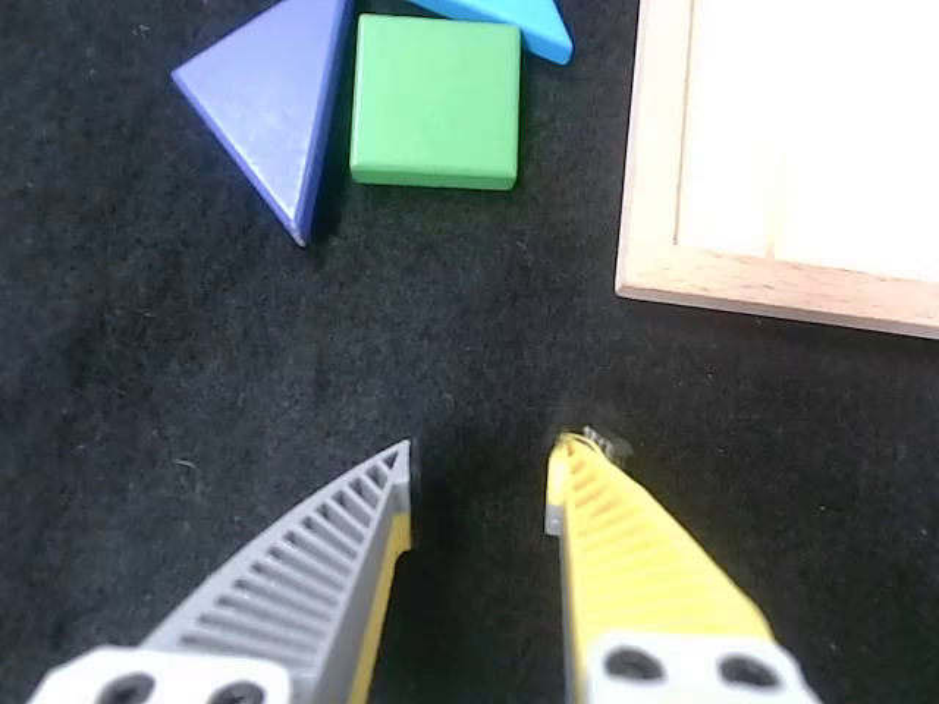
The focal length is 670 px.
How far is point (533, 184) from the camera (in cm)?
14.7
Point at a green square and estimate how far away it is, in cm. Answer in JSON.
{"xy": [436, 100], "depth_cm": 14.1}
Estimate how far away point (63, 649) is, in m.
0.130
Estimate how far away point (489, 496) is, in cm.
13.6
